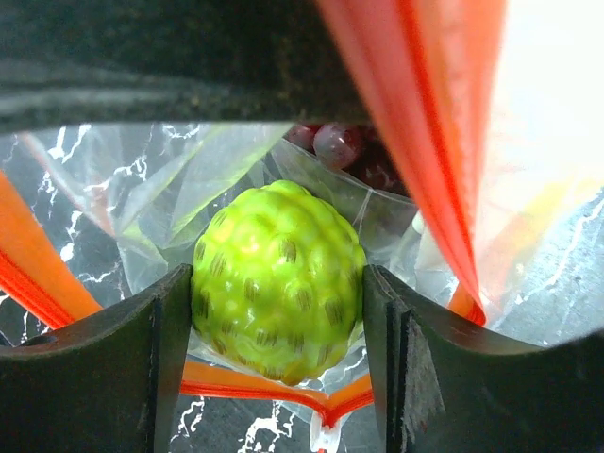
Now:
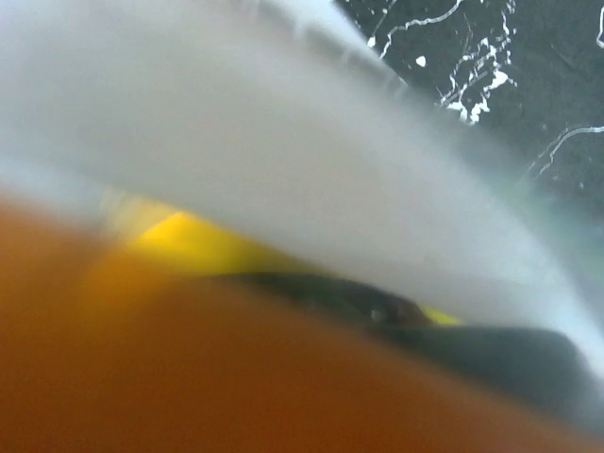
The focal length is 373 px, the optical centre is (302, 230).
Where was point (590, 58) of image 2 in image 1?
out of view
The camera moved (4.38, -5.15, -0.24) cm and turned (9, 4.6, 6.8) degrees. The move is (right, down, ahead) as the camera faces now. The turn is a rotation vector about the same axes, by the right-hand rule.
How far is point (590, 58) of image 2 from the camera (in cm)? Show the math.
Same point in image 1: out of view, so can't triangulate
Estimated depth ≈ 16.5 cm
